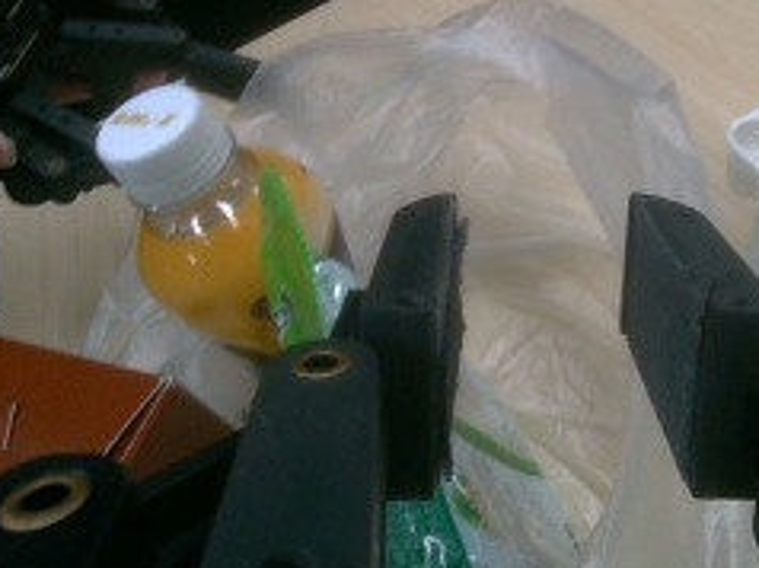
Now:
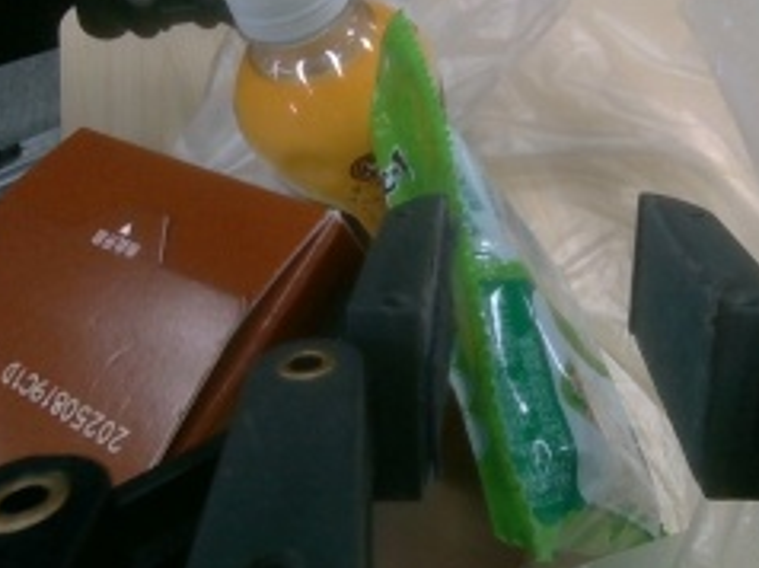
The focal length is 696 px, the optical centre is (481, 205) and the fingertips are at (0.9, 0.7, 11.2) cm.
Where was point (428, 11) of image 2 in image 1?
[328, 148]
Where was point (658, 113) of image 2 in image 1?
[565, 208]
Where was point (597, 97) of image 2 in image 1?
[506, 201]
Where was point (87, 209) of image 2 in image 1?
out of view
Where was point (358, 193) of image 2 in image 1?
[264, 331]
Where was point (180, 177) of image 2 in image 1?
[30, 362]
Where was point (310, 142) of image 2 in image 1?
[211, 290]
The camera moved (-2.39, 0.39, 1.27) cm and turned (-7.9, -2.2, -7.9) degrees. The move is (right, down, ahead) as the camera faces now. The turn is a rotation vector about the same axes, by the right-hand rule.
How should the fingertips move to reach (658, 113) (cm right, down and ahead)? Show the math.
Match in image 1: (565, 208)
Lens distortion: small
With the camera's turn undone = (565, 208) rotated by (7.9, 2.2, 7.9) degrees = (598, 125)
Parallax in x = 598 - 658 = -60 px
Pixels from centre = 598 - 481 = 117 px
Depth = (focal length * move right - pixels from centre * move ahead) / parallax = (696 * (-2.39) - 117 * 1.27) / (-60) = (-1663.44 - 148.59) / (-60) = -1812.03 / (-60) = 30.2 cm
Right of the camera = (x - centre x) * depth / focal length = (658 - 481) * 30.2 / 696 = 7.7 cm
Down from the camera = (y - centre y) * depth / focal length = (113 - 205) * 30.2 / 696 = -4.0 cm
From the fingertips = (right, down, depth) - fingertips = (7.7, -4.0, 30.2) - (0.9, 0.7, 11.2) = (6.8, -4.7, 19.0) cm
Between the fingers? no
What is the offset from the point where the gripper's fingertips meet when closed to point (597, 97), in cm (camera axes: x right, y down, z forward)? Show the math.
Match in image 1: (506, 201)
Lens distortion: small
With the camera's turn undone = (506, 201) rotated by (7.9, 2.2, 7.9) degrees = (540, 110)
Parallax in x = 540 - 597 = -57 px
Pixels from centre = 540 - 481 = 59 px
Depth = (focal length * move right - pixels from centre * move ahead) / parallax = (696 * (-2.39) - 59 * 1.27) / (-57) = (-1663.44 - 74.93) / (-57) = -1738.37 / (-57) = 30.5 cm
Right of the camera = (x - centre x) * depth / focal length = (597 - 481) * 30.5 / 696 = 5.1 cm
Down from the camera = (y - centre y) * depth / focal length = (97 - 205) * 30.5 / 696 = -4.7 cm
From the fingertips = (right, down, depth) - fingertips = (5.1, -4.7, 30.5) - (0.9, 0.7, 11.2) = (4.2, -5.4, 19.3) cm
Between the fingers? no
